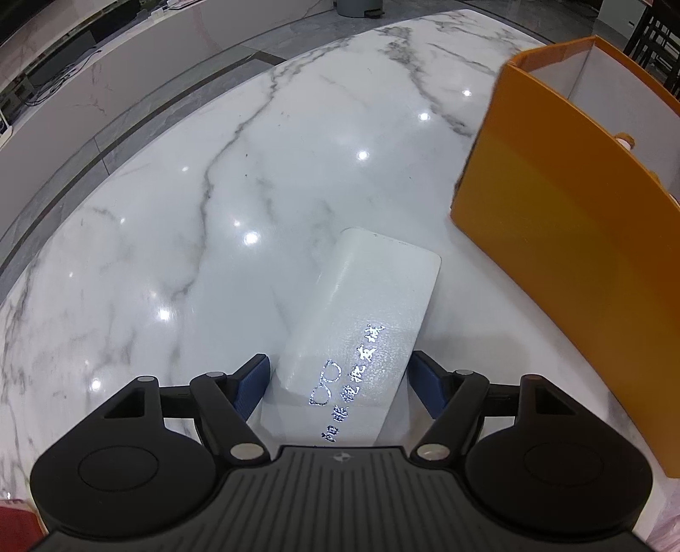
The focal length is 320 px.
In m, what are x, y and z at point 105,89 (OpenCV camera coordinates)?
(-0.930, -0.801, 0.819)

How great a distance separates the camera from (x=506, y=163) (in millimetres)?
118

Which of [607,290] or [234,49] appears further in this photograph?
[234,49]

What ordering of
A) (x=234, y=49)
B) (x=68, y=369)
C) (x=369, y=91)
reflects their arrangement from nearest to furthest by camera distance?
(x=68, y=369) → (x=369, y=91) → (x=234, y=49)

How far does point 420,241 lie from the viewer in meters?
0.17

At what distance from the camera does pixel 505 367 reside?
0.14 meters

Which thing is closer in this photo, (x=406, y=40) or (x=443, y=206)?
(x=443, y=206)

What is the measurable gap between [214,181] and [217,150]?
3.3 centimetres

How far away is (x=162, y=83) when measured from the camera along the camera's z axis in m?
0.99

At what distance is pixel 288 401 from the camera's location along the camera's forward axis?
12.6 cm

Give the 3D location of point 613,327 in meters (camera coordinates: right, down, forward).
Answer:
(0.133, 0.018, 0.112)

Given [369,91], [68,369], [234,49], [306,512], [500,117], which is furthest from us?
[234,49]

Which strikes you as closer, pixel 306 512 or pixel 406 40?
pixel 306 512

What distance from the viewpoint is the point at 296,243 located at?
6.83 inches

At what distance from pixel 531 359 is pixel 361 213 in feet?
0.41

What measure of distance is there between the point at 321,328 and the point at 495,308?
92 millimetres

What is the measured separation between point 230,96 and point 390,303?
0.803ft

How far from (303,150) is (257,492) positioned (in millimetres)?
205

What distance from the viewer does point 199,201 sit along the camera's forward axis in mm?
190

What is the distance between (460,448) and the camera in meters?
0.06

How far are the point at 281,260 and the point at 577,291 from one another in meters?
0.15

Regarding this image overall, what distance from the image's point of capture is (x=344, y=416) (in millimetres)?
122

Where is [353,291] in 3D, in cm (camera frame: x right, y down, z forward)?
(0.6, 0.0, 13.5)
